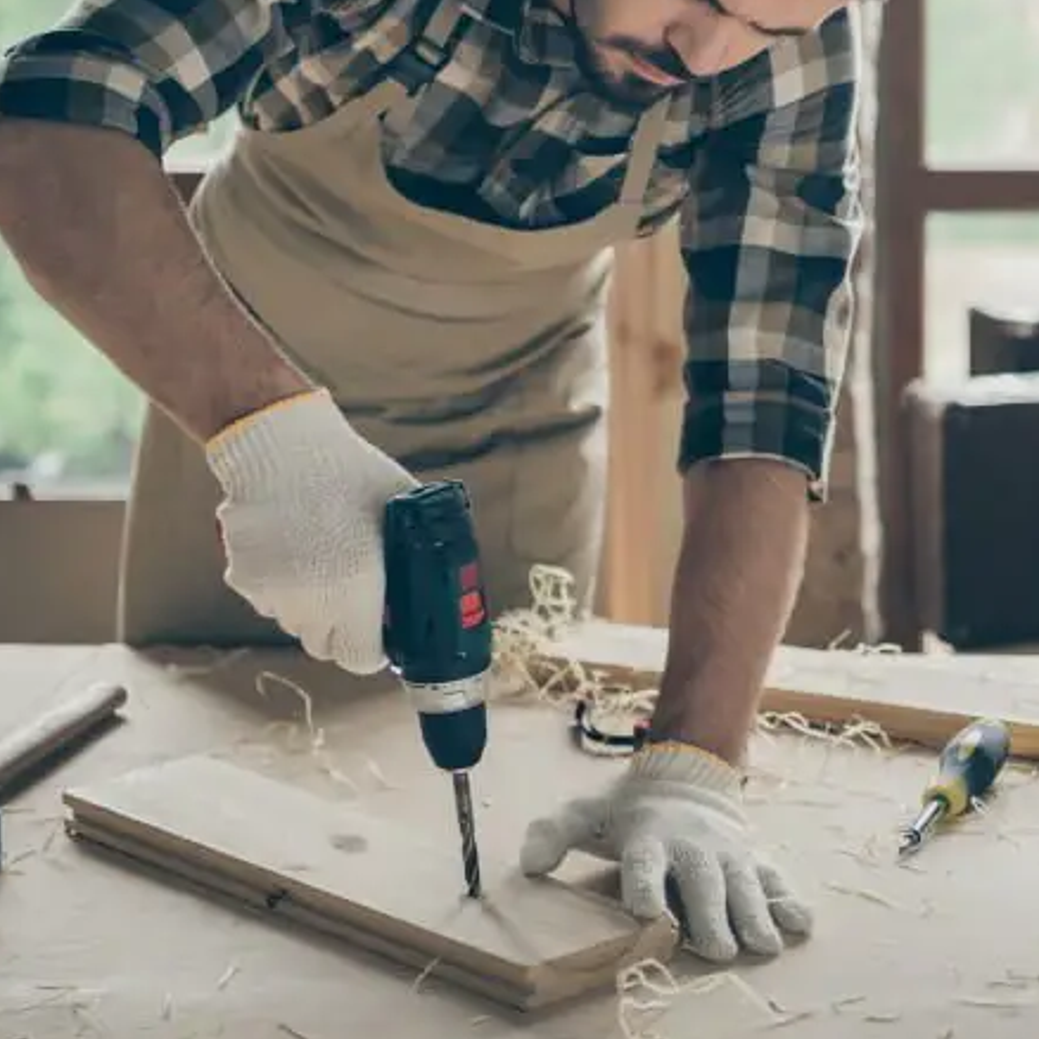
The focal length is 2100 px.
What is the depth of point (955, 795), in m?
1.721
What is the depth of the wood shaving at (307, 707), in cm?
190.0
